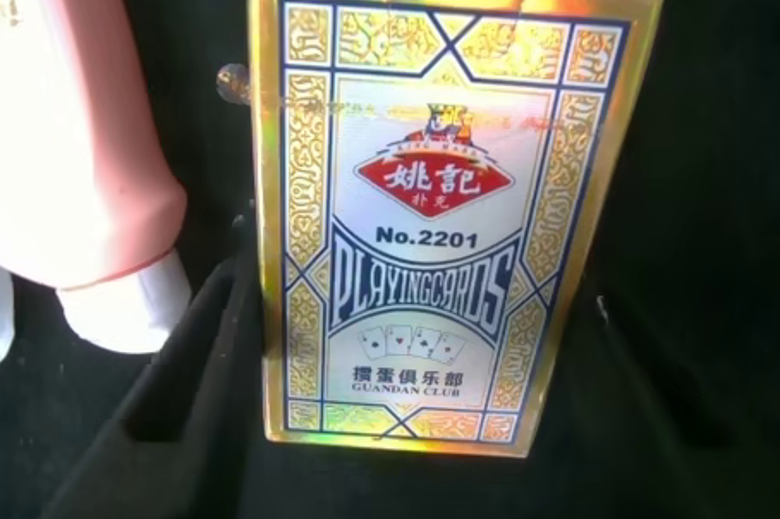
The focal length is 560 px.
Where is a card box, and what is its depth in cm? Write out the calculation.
Location: (433, 220)
Edges: (259, 203), (595, 223)
Size in the image = sqrt((595 - 259)^2 + (223 - 203)^2) = 337 px
Physical size ≈ 6.0 cm
Distance = focal length * physical size / size in the image = 560 * 6.0 / 337 = 10.0 cm
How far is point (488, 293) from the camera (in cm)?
10.6
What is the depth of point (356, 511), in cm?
16.5
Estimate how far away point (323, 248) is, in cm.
10.3
